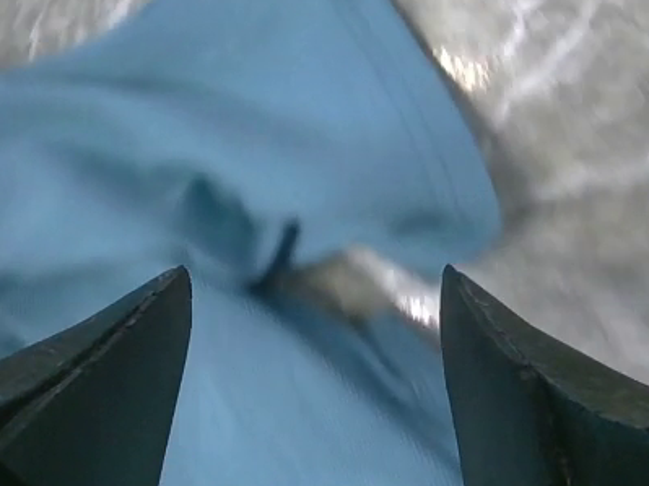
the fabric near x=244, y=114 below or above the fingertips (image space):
above
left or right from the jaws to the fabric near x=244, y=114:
left
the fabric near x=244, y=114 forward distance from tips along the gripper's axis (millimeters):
81
